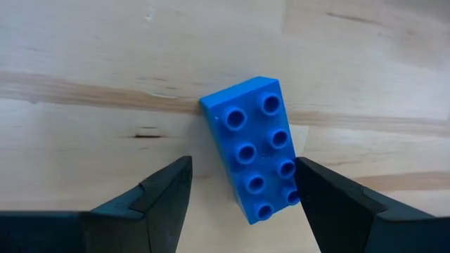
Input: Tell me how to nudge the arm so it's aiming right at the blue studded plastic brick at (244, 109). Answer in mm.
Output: The gripper is lined up with the blue studded plastic brick once it moves 3 mm left and 30 mm up.
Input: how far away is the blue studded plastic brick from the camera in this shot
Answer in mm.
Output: The camera is separated from the blue studded plastic brick by 95 mm.
